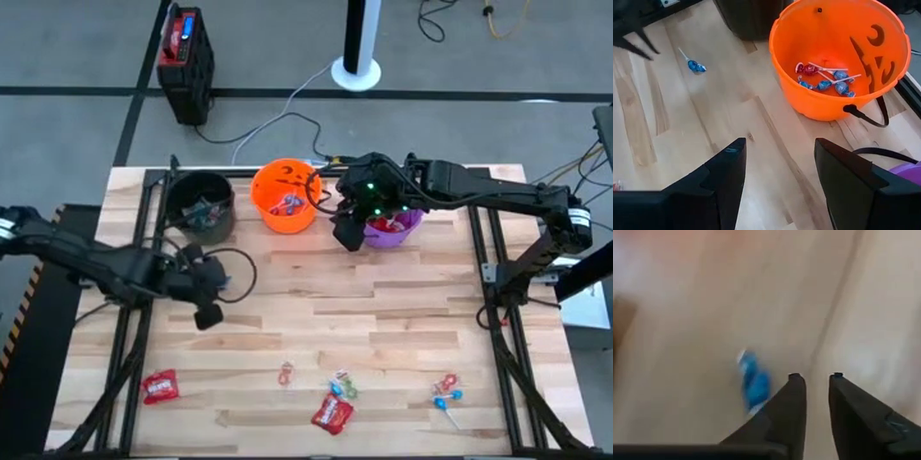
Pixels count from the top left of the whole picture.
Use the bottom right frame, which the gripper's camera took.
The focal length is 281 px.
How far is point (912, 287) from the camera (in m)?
0.20
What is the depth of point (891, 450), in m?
0.06
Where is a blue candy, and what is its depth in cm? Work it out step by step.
Location: (757, 385)
Edge pixels: (742, 383), (770, 379)
Size in pixels = sqrt((770 - 742)^2 + (383 - 379)^2) = 28 px
Physical size ≈ 1.8 cm
Distance from the camera = focal length * physical size / size in pixels = 281 * 1.8 / 28 = 18.1 cm
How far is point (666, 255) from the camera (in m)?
0.22
